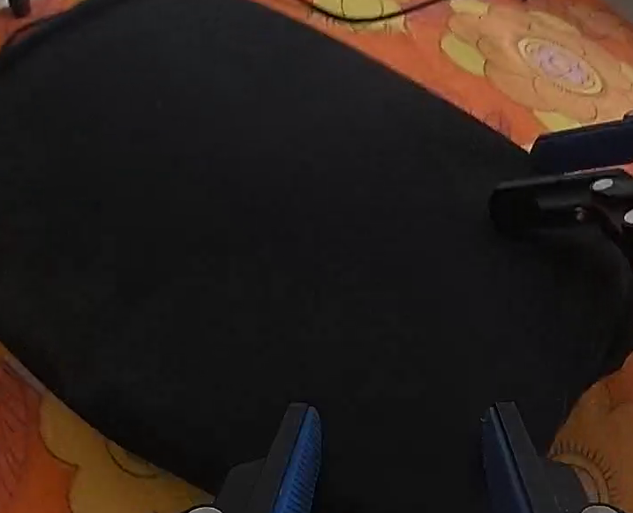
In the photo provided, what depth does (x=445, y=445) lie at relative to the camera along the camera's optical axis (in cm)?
14.8

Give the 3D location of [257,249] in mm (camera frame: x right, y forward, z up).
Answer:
(-20, 180, 3)

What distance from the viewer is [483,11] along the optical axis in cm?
36.4

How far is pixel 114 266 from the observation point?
16.9 cm

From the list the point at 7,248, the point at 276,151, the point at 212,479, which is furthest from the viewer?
the point at 276,151

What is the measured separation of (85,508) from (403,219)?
0.144 meters

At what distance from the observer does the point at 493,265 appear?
19.0cm

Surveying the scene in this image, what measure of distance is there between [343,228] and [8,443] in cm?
13.4

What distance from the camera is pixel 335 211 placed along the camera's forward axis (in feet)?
0.634

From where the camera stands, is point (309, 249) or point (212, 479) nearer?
point (212, 479)

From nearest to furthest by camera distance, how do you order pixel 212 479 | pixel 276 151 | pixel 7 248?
pixel 212 479 < pixel 7 248 < pixel 276 151

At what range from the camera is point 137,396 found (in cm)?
14.5

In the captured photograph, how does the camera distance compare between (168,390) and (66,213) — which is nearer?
(168,390)

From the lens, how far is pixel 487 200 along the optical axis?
205 mm

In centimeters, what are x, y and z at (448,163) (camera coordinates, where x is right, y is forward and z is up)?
(5.4, 21.6, 3.9)

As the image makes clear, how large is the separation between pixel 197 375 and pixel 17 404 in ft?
0.202

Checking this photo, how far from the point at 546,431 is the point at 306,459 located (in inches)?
3.88

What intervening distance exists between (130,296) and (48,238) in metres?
0.039

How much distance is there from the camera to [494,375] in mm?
165

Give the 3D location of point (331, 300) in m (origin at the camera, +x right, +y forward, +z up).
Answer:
(0.005, 0.173, -0.014)

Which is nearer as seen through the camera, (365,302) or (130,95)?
(365,302)

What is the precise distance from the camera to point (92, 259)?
16.9 centimetres

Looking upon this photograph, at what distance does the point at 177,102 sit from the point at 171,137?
2.0 centimetres
